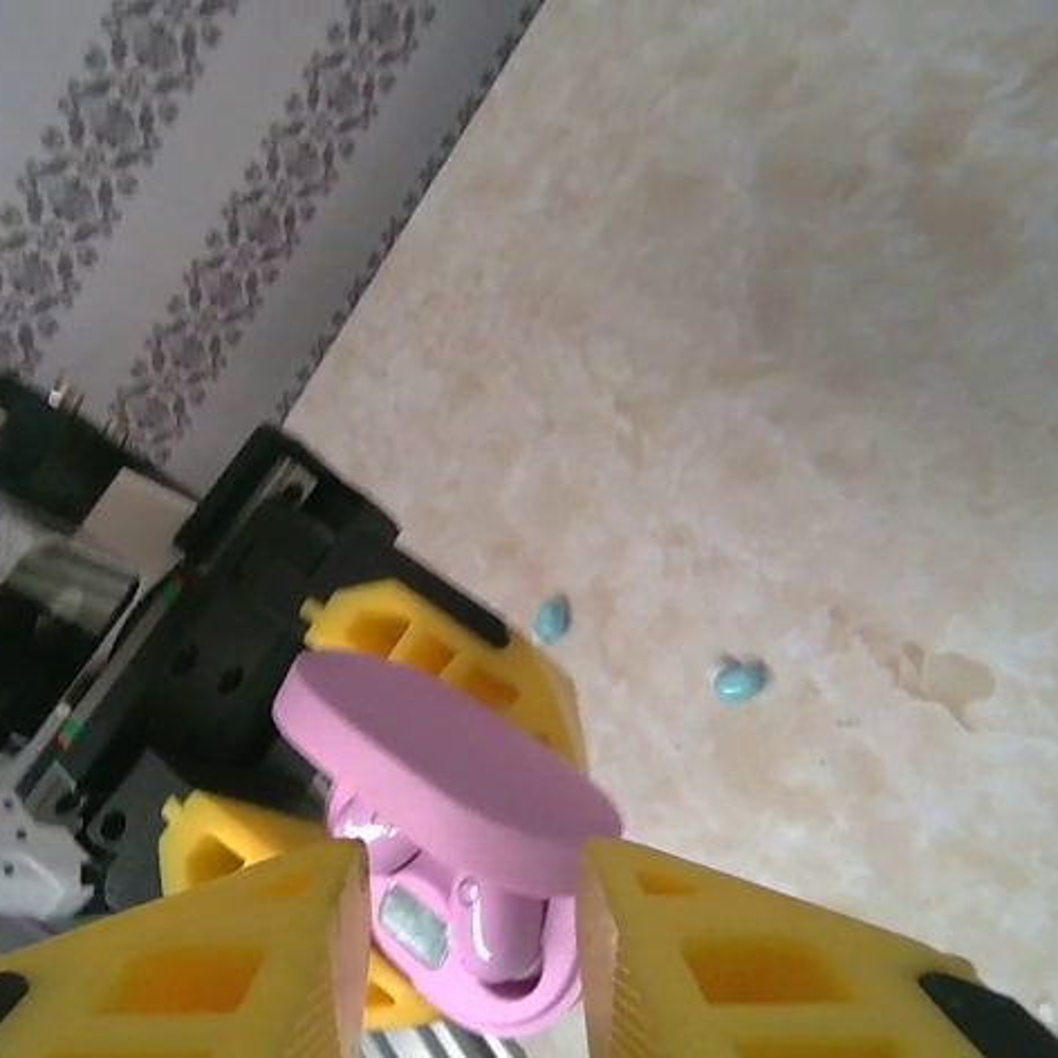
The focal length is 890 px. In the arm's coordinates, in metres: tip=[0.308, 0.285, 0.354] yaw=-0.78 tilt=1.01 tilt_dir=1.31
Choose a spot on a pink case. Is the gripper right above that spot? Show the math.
Pink case: pixel (476, 819)
Going straight down, the gripper lands at: (1008, 888)
Error right in the image ≈ -0.010 m
Error up in the image ≈ 0.007 m
Image right, in the arm's axes = (cos(yaw), sin(yaw)) = (cos(-0.78), sin(-0.78)) = (0.711, -0.703)
Image up, in the arm's axes = (-sin(yaw), cos(yaw)) = (0.703, 0.711)
Move = error right · image right + error up · image up = -0.010 · (0.711, -0.703) + 0.007 · (0.703, 0.711) = (-0.002, 0.012) m
Target = tip + move = (0.308, 0.285) + (-0.002, 0.012) = (0.306, 0.297) m
Distance to move = √((-0.002)² + 0.012²) = 0.012 m
Lined up (within 0.02 m)? 0.012 < 0.02, so yes
